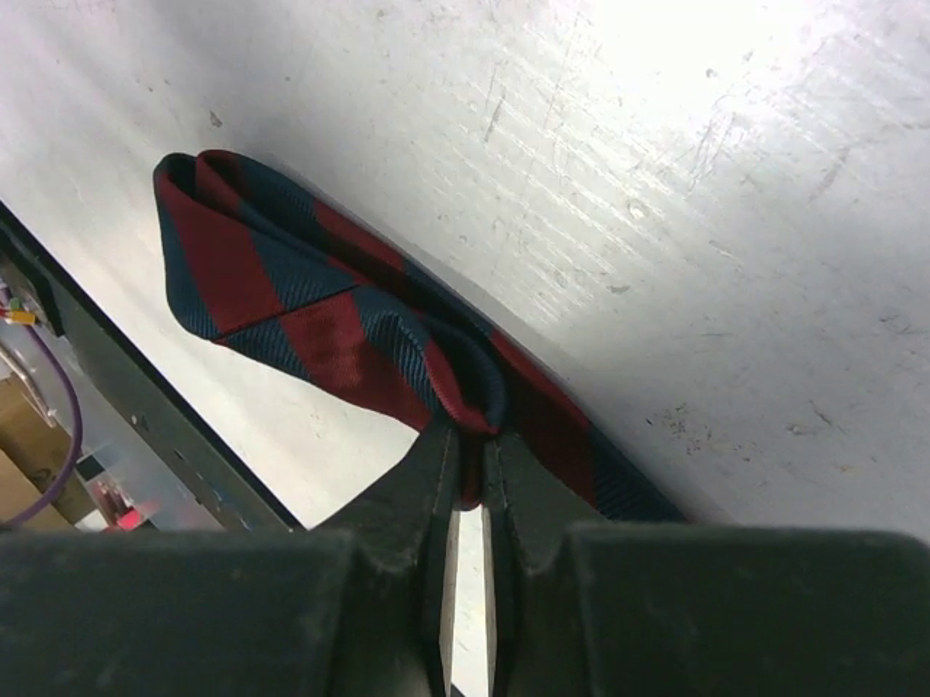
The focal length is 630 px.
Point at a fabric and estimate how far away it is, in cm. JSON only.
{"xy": [294, 289], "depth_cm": 14.3}
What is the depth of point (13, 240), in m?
0.410
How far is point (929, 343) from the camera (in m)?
0.081
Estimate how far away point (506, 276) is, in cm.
12.6
